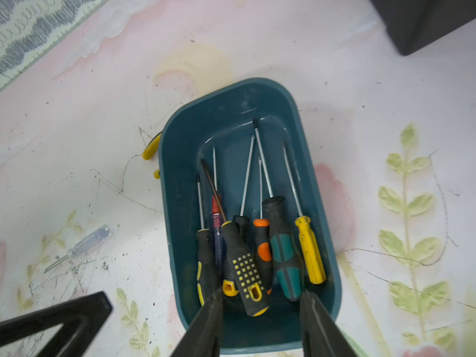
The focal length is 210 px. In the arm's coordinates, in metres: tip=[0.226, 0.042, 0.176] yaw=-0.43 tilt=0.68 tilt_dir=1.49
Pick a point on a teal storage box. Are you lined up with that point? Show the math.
Teal storage box: at (221, 107)
Spot straight below the gripper: (294, 261)
Offset right in the image ≈ -0.082 m
Offset up in the image ≈ 0.165 m
Image right, in the arm's axes = (cos(yaw), sin(yaw)) = (cos(-0.43), sin(-0.43)) = (0.909, -0.417)
Image up, in the arm's axes = (-sin(yaw), cos(yaw)) = (0.417, 0.909)
Move = offset right · image right + offset up · image up = -0.082 · (0.909, -0.417) + 0.165 · (0.417, 0.909) = (-0.006, 0.184) m
Goal = tip + move = (0.226, 0.042) + (-0.006, 0.184) = (0.220, 0.226) m
Distance to move = √((-0.006)² + 0.184²) = 0.184 m
Lined up (within 0.02 m)? 0.184 ≥ 0.02, so no
